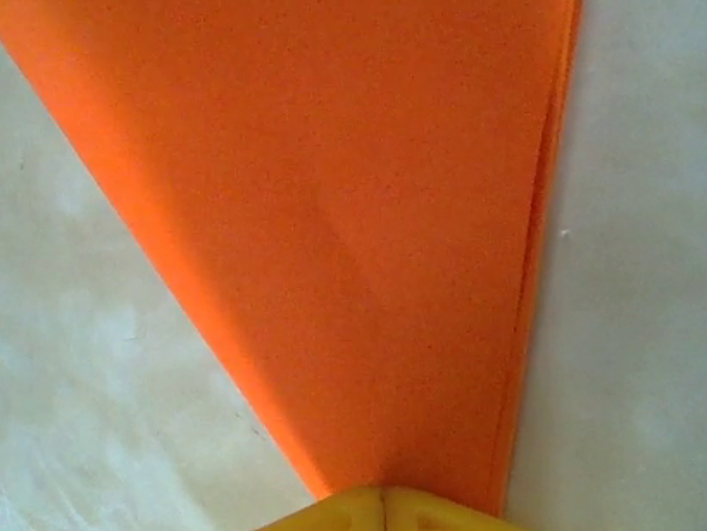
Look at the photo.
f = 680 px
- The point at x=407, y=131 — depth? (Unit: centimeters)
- 7.5 centimetres
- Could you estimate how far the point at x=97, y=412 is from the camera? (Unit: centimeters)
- 12.8 centimetres
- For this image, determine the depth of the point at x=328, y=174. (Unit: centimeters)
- 8.3 centimetres
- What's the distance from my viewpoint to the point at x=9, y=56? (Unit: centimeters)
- 11.9 centimetres
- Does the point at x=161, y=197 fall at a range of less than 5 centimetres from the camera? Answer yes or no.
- No
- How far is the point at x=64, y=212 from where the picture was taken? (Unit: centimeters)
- 12.0 centimetres
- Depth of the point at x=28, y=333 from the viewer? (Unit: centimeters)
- 13.6 centimetres
